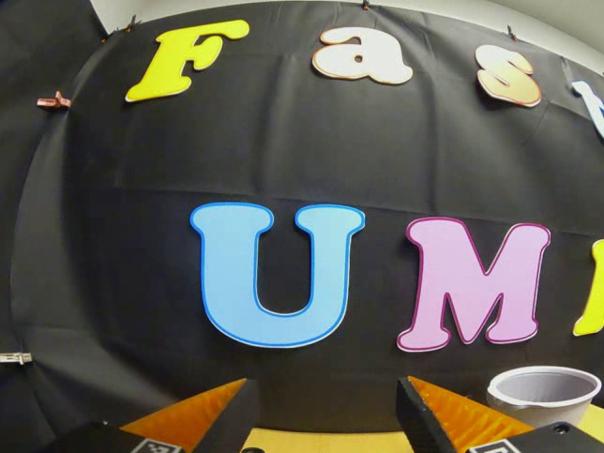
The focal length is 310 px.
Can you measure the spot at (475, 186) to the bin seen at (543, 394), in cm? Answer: Straight line: 52.0 cm.
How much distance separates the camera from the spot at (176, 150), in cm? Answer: I'd say 55.2 cm.
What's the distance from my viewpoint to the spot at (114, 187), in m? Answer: Close to 0.555 m.
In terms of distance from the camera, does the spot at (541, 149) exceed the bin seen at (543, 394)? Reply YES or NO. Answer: YES
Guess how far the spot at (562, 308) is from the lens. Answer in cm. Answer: Roughly 49.4 cm from the viewpoint.
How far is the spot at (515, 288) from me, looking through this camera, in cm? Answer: It's roughly 50.2 cm from the lens.
